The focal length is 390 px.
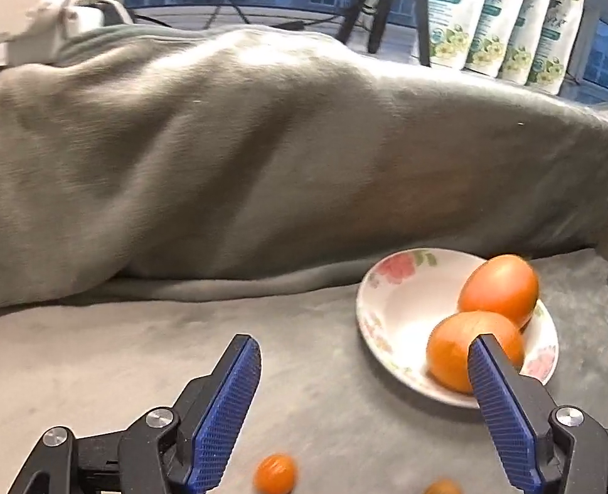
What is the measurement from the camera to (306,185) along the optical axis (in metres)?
0.297

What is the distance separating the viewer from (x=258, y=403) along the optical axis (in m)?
0.252

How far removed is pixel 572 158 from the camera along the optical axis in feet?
1.142

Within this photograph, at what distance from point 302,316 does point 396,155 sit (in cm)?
15.3

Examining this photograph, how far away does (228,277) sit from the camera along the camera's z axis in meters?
0.345

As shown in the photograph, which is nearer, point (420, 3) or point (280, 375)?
point (280, 375)

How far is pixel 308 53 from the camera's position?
26.1 cm

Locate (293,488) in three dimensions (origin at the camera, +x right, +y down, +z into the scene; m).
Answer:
(-0.012, 0.147, 0.203)

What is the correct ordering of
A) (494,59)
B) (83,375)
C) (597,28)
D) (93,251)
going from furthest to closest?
1. (597,28)
2. (494,59)
3. (93,251)
4. (83,375)

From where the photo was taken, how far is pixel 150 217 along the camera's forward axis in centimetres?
27.0

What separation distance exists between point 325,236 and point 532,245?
0.270m

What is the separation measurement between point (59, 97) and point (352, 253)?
0.282 m

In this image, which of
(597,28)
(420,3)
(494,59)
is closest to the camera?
(420,3)

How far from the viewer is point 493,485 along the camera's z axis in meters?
0.198

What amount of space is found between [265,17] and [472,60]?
632 millimetres

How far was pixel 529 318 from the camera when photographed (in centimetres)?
30.2

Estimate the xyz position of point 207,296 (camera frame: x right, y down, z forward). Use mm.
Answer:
(-86, 43, 332)

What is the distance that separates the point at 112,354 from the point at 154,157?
0.495 ft

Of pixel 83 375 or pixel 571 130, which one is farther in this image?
pixel 571 130

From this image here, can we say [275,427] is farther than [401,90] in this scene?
No

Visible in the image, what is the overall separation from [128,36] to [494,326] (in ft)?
1.043

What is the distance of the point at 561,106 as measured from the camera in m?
0.324

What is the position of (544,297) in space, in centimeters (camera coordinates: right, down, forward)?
(25.9, 5.7, 35.8)
